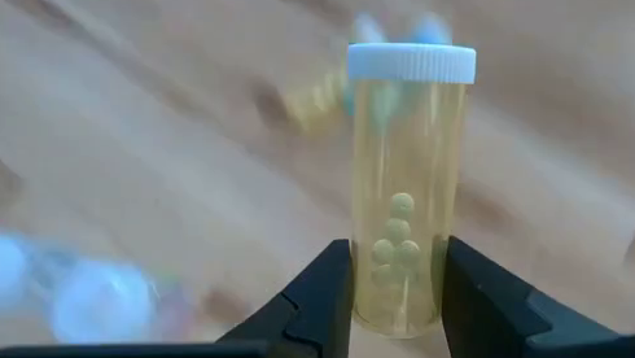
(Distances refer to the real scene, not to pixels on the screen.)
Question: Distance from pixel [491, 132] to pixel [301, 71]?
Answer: 11.8 cm

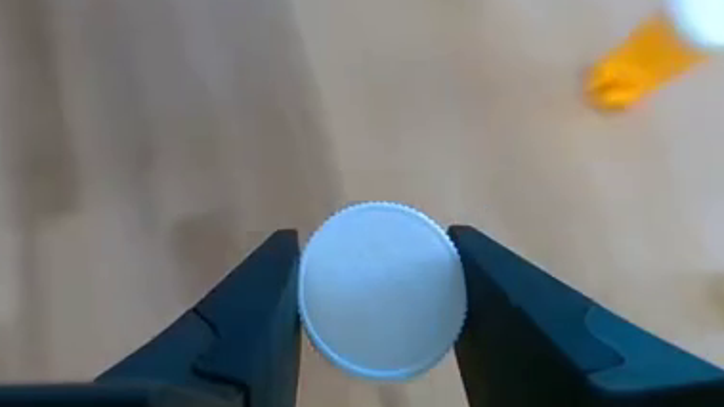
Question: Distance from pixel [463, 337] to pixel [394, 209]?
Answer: 2.1 cm

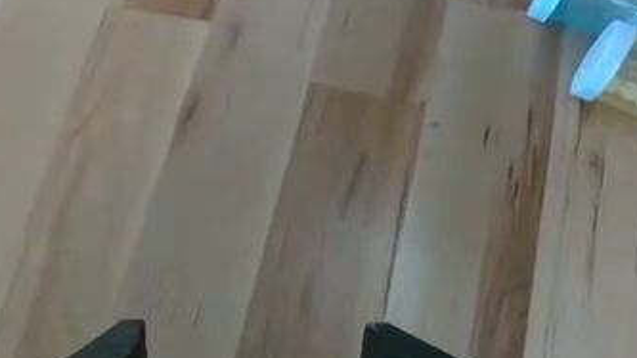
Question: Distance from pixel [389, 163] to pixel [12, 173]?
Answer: 13.9 cm

